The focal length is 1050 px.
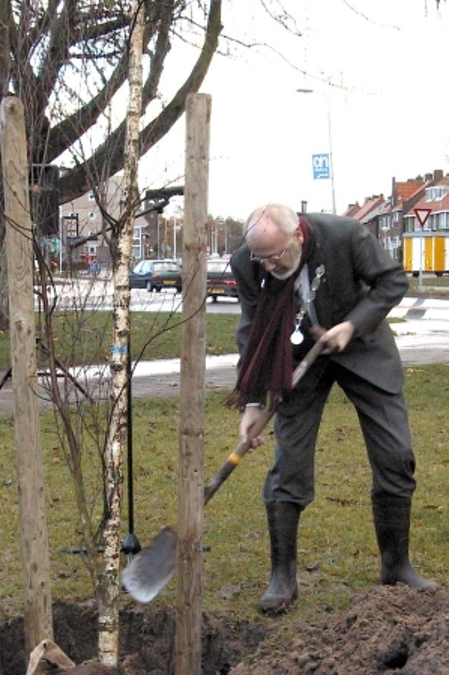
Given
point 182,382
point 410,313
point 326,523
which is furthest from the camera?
point 410,313

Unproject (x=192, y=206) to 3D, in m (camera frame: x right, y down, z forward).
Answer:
(-0.11, -0.46, 3.64)

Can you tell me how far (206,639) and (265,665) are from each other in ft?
2.37

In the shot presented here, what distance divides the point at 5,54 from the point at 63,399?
136cm

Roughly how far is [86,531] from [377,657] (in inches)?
57.0

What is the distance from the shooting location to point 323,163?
25201mm

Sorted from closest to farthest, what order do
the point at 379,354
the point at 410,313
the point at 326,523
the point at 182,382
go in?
1. the point at 182,382
2. the point at 379,354
3. the point at 326,523
4. the point at 410,313

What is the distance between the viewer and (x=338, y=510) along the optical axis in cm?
613

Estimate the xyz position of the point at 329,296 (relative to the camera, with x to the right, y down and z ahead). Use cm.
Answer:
(44, -17, 444)

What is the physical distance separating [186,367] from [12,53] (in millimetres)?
1379

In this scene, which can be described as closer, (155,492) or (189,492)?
(189,492)

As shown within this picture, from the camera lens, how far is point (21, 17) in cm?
396

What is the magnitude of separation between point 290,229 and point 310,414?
930 millimetres

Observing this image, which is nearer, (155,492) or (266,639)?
(266,639)

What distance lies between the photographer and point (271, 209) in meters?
4.11

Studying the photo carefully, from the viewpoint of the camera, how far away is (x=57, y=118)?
12.9 feet

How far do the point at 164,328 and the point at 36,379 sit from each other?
541 millimetres

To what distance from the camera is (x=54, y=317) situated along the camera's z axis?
4051 mm

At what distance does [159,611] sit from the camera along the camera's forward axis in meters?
4.60

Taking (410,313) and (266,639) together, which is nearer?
(266,639)

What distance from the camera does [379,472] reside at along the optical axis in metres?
4.56

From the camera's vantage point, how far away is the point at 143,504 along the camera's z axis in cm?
631

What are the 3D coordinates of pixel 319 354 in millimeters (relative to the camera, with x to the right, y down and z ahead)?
(386, 67, 4284)
